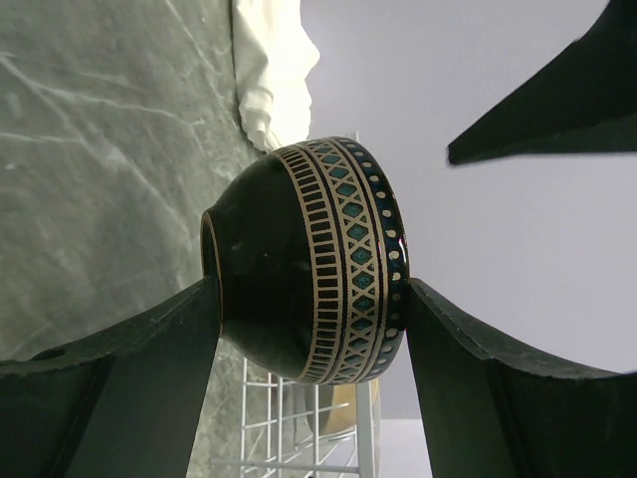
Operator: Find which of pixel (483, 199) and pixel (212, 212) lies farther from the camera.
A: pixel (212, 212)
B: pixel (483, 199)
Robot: B: pixel (483, 199)
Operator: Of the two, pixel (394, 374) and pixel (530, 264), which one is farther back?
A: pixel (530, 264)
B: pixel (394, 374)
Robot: B: pixel (394, 374)
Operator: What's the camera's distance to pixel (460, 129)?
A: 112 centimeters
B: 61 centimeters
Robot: B: 61 centimeters
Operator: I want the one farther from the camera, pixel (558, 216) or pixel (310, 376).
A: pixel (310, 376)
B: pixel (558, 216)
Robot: B: pixel (558, 216)
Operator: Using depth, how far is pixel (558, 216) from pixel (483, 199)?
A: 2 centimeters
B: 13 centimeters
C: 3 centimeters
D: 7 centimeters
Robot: B: 13 centimeters
